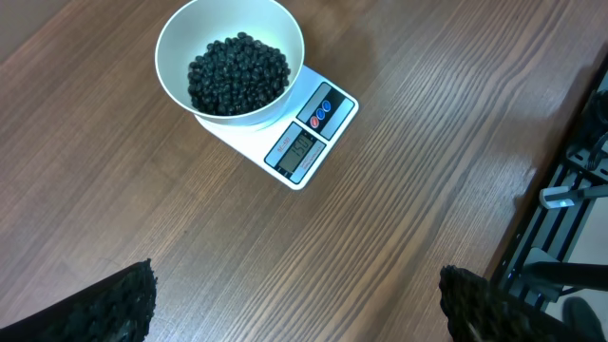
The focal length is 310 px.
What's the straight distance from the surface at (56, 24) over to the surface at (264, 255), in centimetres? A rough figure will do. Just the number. 48
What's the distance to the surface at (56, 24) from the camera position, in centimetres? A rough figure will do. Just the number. 47
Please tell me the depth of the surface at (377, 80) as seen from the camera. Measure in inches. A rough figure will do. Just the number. 18
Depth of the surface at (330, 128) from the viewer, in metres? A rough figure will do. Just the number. 0.41
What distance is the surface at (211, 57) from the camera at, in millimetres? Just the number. 398
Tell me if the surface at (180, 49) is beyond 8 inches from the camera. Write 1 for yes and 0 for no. 1
